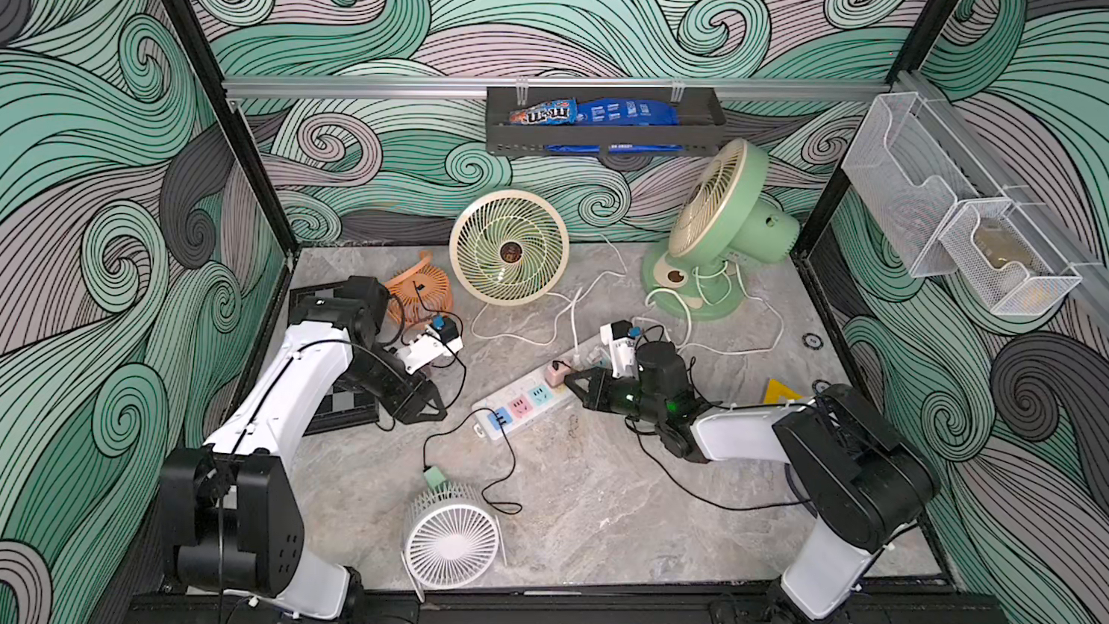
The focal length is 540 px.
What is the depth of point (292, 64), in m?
0.958
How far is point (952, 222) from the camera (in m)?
0.732
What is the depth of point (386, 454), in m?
0.912
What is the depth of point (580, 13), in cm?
88.5
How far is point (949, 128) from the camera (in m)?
0.814
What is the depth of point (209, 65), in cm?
92.8
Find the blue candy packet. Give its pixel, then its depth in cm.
(592, 113), 94.3 cm
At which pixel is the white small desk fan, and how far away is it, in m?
(453, 542), 0.734 m
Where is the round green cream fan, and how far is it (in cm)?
(507, 247), 103.2 cm
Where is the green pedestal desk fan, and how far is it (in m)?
(728, 218), 0.871 m
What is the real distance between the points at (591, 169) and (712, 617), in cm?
81.5
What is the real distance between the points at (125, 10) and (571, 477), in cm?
96.6
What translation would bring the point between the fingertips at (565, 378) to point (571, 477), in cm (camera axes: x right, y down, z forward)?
0.8, 15.9, -2.7
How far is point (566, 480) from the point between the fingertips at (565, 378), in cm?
16.5
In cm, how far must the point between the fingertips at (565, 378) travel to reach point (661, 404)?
21.5
